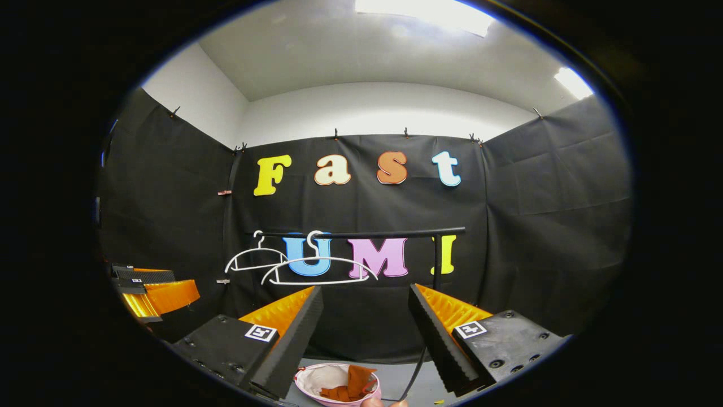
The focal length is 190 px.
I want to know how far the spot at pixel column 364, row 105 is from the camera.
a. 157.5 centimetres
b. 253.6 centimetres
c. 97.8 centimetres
a. 157.5 centimetres
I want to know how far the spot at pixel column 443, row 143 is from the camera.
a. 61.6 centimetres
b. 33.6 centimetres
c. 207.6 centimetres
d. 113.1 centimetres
d. 113.1 centimetres
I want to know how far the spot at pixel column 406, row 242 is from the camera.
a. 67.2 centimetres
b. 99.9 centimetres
b. 99.9 centimetres
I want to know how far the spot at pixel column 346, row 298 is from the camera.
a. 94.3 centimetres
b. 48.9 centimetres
a. 94.3 centimetres
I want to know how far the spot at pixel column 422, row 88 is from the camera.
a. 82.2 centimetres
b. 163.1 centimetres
b. 163.1 centimetres
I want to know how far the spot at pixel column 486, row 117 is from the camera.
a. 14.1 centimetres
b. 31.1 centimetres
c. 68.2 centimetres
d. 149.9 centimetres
d. 149.9 centimetres
